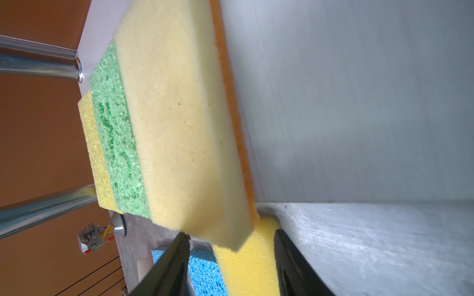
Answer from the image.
[request] To slide the blue sponge seen at 203,266 toward the green sponge seen at 109,101, which way should I push it, right or left, from the camera's view?
A: left B: right
[reply] A
[request] Is the yellow sponge seen at 106,199 lost if only the left half of the frame is kept?
A: no B: yes
[reply] A
[request] Between the blue sponge seen at 203,266 and the green sponge seen at 109,101, which would min() with key set to pixel x return, the green sponge seen at 109,101 or the blue sponge seen at 203,266?
A: the blue sponge B: the green sponge
[reply] B
[request] Suppose a person claims the blue sponge seen at 203,266 is farther from the lens than the green sponge seen at 109,101. Is that person wrong or right?
A: wrong B: right
[reply] B
